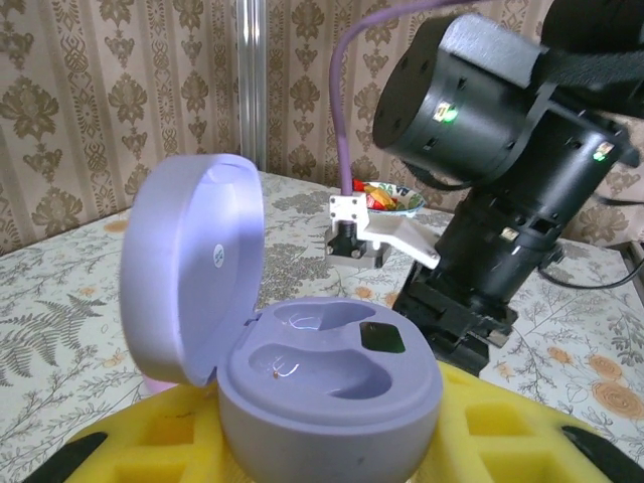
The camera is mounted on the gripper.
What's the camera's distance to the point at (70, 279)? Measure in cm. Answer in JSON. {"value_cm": 43.3}
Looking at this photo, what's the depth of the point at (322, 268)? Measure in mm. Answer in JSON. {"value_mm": 489}
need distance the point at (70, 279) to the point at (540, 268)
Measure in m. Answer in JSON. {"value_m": 0.460}
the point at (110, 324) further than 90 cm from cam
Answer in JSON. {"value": false}
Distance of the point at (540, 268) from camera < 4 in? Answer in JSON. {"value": false}
